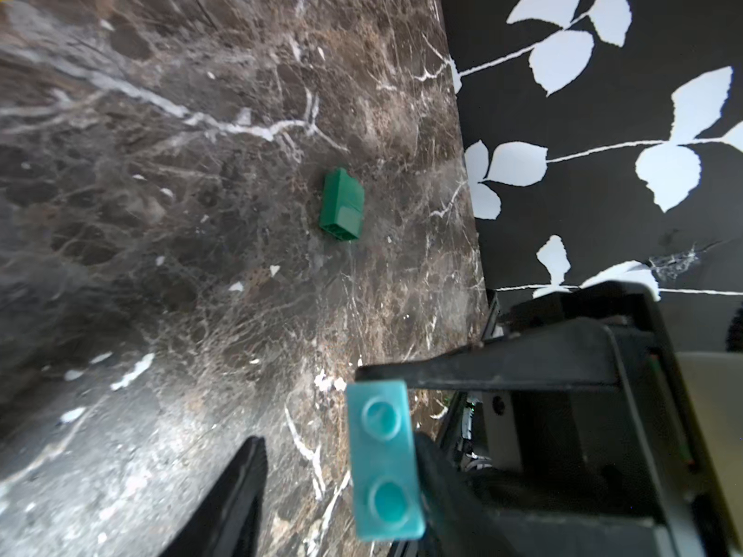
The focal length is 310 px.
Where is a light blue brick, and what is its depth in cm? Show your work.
Position in the image: (388, 513)
Endpoints: (351, 465), (415, 457)
Apparent size = sqrt((415 - 351)^2 + (465 - 457)^2) = 64 px
Real size ≈ 1.5 cm
Depth = focal length * real size / apparent size = 310 * 1.5 / 64 = 7.3 cm
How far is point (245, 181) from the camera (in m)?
0.177
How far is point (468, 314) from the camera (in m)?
0.501
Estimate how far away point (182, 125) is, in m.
0.151
